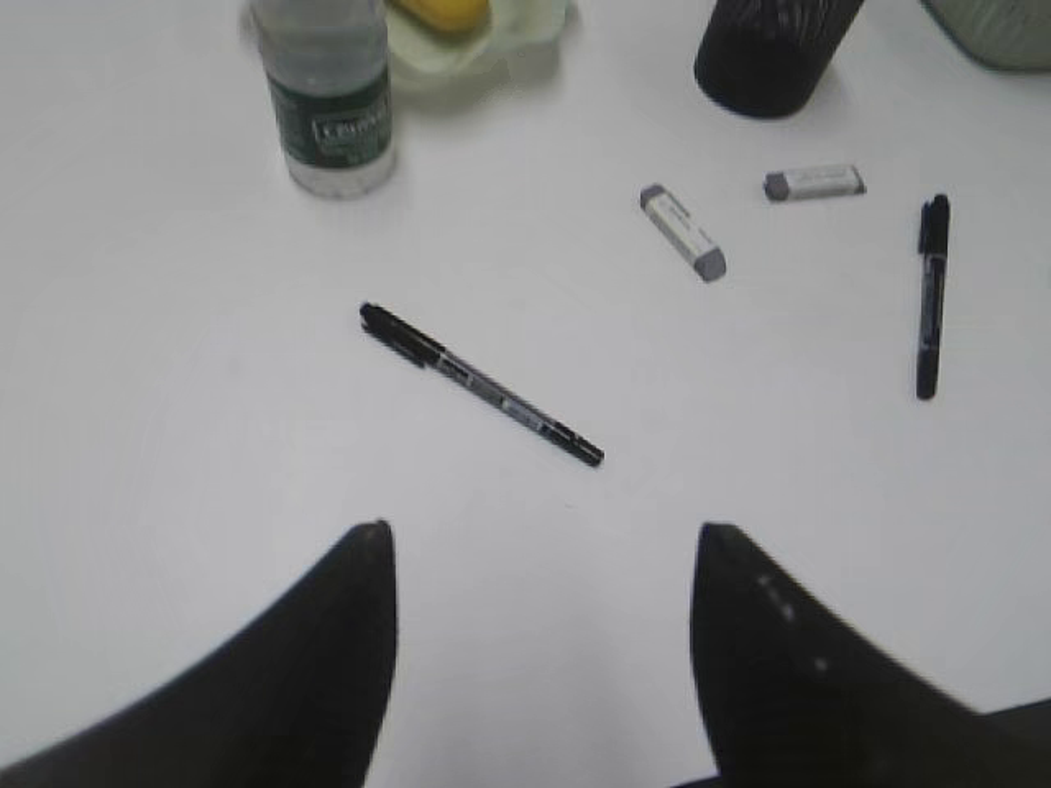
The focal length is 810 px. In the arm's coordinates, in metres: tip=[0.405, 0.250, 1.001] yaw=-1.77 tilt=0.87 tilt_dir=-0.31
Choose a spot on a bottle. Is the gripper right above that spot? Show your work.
Bottle: pixel (322, 48)
Where the gripper would land: (458, 720)
Gap right in the image ≈ -0.077 m
Gap up in the image ≈ 0.261 m
Image right, in the arm's axes = (cos(yaw), sin(yaw)) = (cos(-1.77), sin(-1.77)) = (-0.198, -0.980)
Image up, in the arm's axes = (-sin(yaw), cos(yaw)) = (0.980, -0.198)
Move = gap right × image right + gap up × image up = -0.077 × (-0.198, -0.980) + 0.261 × (0.980, -0.198) = (0.271, 0.024) m
Target = tip + move = (0.405, 0.250) + (0.271, 0.024) = (0.676, 0.274) m
Length of the move = √(0.271² + 0.024²) = 0.272 m
Lined up (within 0.02 m)? 0.272 ≥ 0.02, so no
